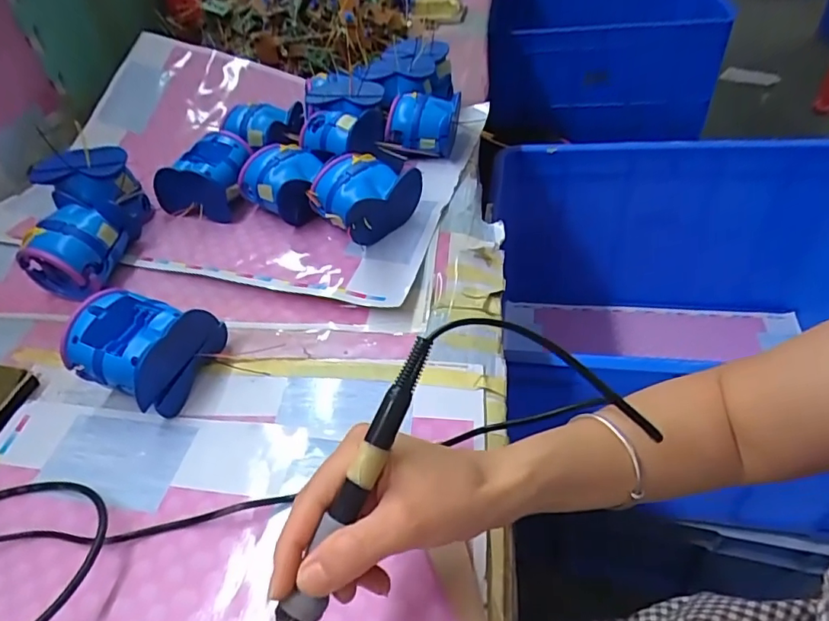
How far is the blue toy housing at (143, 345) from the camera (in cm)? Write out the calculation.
Endpoints: (72, 317), (193, 385)
Physical span: about 11.5 cm
Span in the image = sqrt((193 - 72)^2 + (385 - 317)^2) = 139 px
Focal length: about 530 px
Depth = focal length * physical span / span in the image = 530 * 11.5 / 139 = 43.8 cm
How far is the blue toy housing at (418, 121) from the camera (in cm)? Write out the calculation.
Endpoints: (385, 125), (457, 125)
Physical span: about 8.8 cm
Span in the image = 457 - 385 = 72 px
Depth = focal length * physical span / span in the image = 530 * 8.8 / 72 = 64.8 cm
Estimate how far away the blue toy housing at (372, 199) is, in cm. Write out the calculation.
Endpoints: (307, 193), (421, 193)
Physical span: about 11.7 cm
Span in the image = 421 - 307 = 114 px
Depth = focal length * physical span / span in the image = 530 * 11.7 / 114 = 54.4 cm
